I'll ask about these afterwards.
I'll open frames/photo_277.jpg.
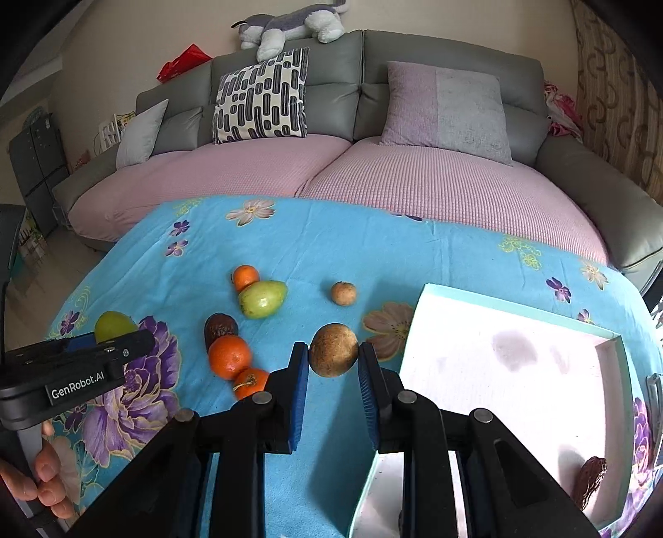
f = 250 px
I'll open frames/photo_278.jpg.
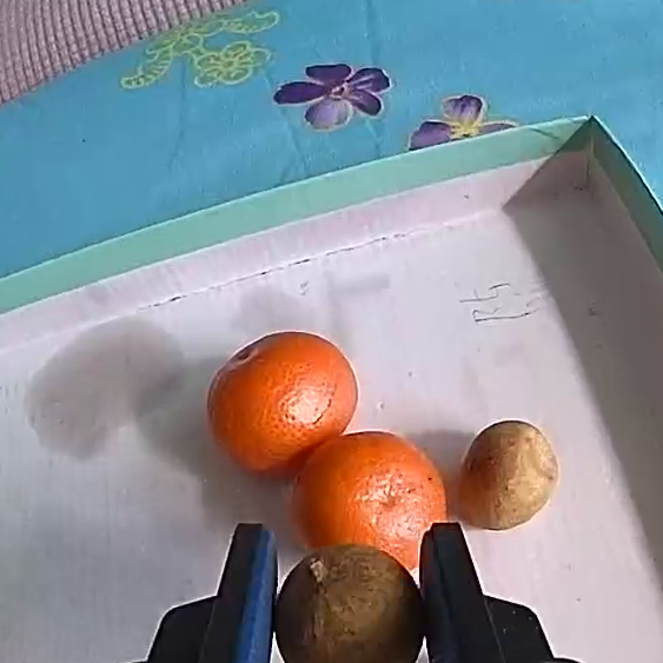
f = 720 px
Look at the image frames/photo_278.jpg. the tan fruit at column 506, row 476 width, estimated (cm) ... 2.3
